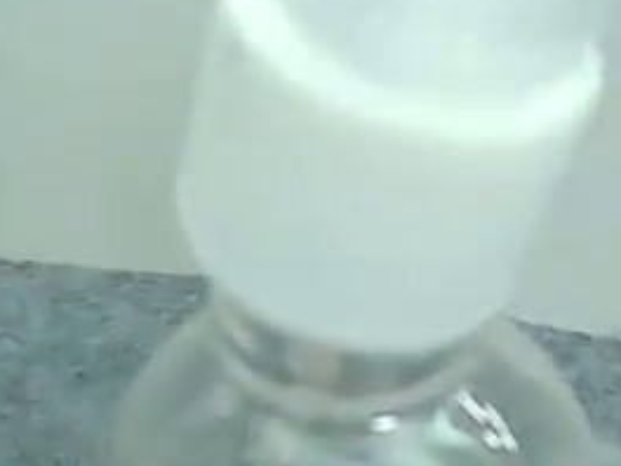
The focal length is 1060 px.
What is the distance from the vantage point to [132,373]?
24.6 centimetres

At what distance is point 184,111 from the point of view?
9.91 inches

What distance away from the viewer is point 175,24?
241mm

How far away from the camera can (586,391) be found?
9.48 inches

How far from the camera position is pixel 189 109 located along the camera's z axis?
0.824 ft

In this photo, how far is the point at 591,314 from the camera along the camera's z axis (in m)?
0.26

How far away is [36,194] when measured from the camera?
273 mm

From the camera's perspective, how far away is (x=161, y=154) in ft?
0.85
